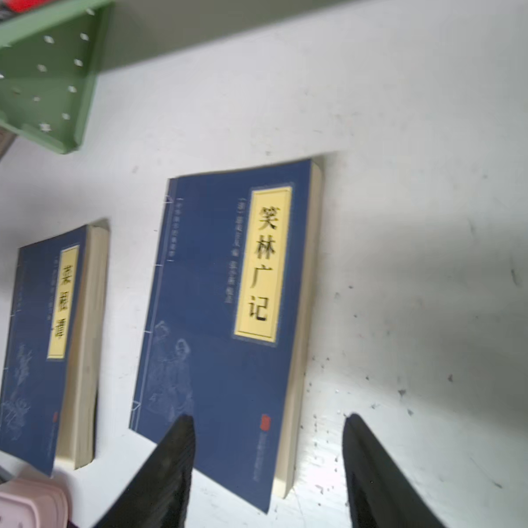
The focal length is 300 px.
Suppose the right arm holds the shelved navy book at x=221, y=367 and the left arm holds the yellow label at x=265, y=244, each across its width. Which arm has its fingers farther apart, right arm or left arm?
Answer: right arm
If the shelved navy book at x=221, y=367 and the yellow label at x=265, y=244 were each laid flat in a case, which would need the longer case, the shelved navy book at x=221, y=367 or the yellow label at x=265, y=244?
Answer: the shelved navy book
